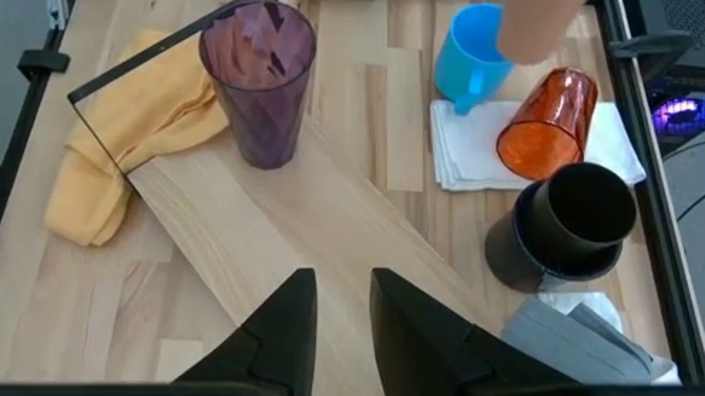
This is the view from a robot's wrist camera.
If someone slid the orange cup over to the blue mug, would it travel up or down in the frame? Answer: up
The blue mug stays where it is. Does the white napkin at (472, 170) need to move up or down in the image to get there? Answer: up
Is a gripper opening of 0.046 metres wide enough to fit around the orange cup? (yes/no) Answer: no
